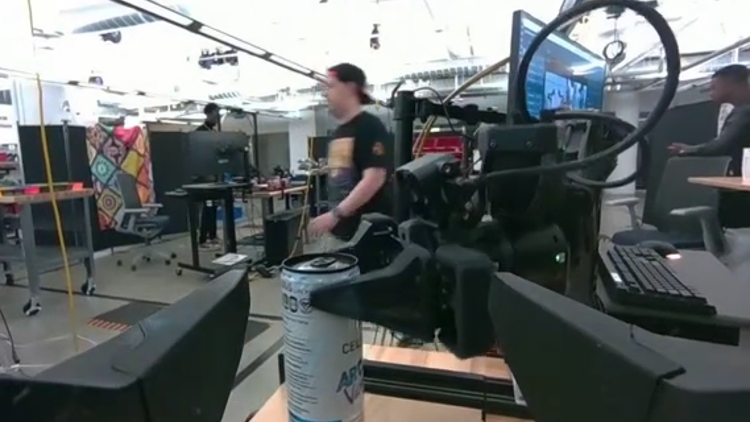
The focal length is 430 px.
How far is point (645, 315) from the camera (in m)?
0.815
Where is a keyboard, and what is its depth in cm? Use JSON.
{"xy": [642, 284], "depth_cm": 86.7}
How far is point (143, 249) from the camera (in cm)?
529.4
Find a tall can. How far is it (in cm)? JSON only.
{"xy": [323, 338], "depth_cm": 28.0}
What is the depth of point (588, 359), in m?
0.071
